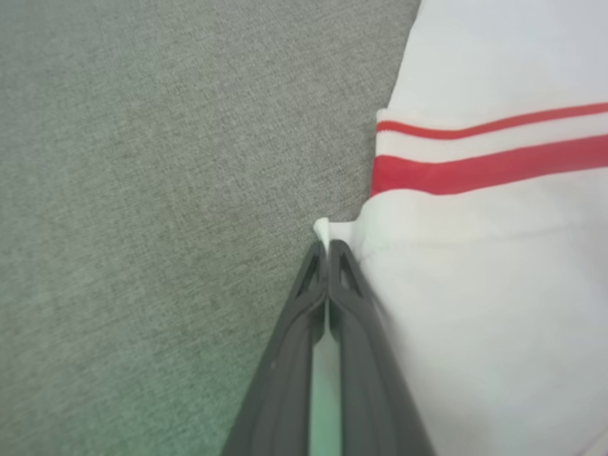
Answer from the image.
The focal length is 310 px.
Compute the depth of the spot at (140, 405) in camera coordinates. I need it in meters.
0.088
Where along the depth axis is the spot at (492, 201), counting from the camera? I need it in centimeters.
10.4
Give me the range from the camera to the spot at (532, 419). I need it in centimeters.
8.2
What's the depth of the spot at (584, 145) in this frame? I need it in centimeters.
10.7
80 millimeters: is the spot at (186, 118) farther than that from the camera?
Yes
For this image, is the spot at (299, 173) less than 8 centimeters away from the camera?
No
